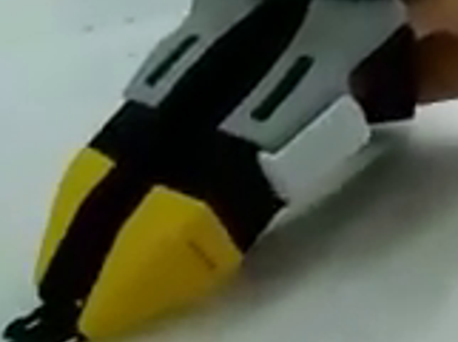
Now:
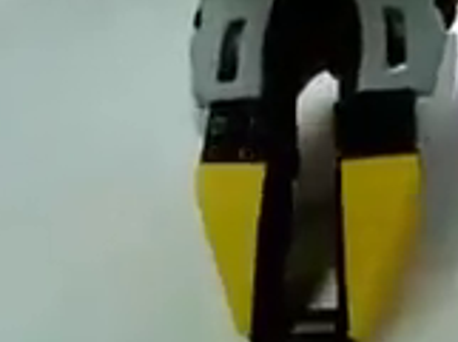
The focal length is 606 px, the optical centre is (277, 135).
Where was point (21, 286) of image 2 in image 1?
hidden
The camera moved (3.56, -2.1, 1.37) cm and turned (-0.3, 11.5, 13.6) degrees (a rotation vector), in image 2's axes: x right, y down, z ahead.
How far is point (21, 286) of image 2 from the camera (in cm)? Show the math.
In image 1: hidden, so can't triangulate
Depth: about 19.6 cm
